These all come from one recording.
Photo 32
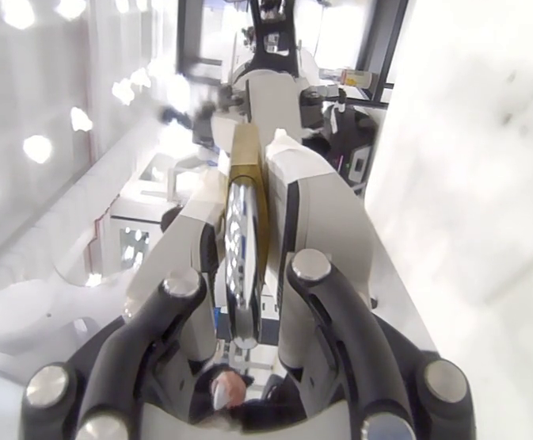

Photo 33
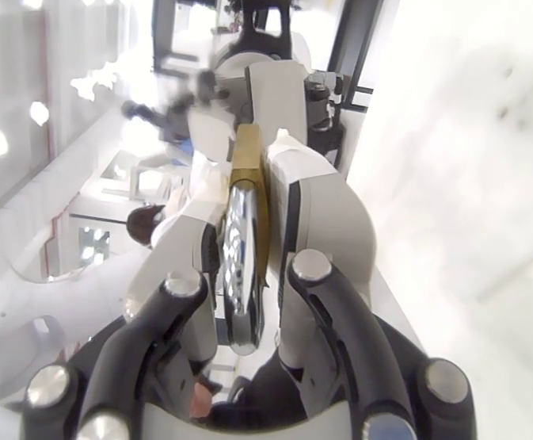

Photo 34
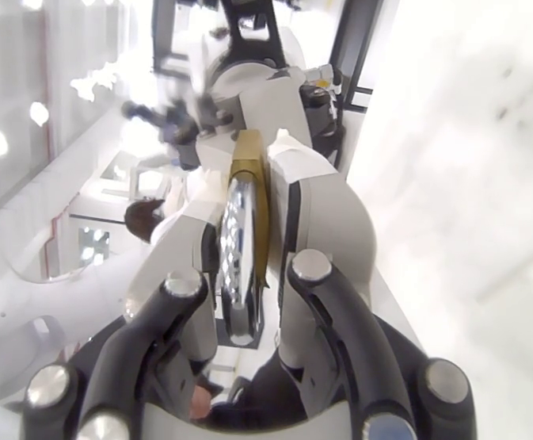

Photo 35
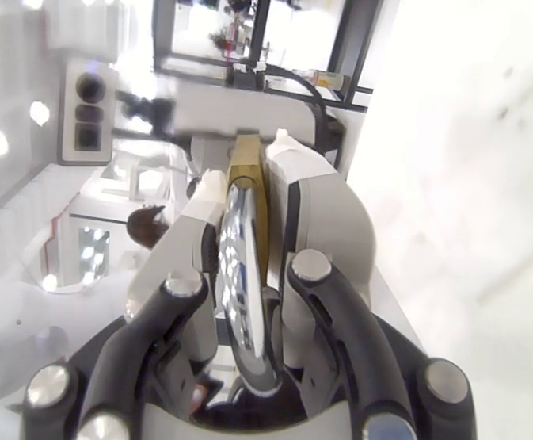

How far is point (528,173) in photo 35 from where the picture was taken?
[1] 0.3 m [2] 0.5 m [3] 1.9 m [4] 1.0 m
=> [1] 0.3 m
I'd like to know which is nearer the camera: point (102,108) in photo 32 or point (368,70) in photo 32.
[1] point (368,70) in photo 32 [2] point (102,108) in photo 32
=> [1] point (368,70) in photo 32
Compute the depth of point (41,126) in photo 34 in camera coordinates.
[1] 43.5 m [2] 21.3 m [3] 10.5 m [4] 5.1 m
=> [4] 5.1 m
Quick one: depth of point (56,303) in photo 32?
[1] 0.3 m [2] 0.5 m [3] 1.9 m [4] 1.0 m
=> [2] 0.5 m
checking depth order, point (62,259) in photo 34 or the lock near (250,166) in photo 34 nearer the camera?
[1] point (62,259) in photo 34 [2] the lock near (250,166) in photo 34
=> [2] the lock near (250,166) in photo 34
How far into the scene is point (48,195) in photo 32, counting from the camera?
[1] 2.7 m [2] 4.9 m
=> [2] 4.9 m
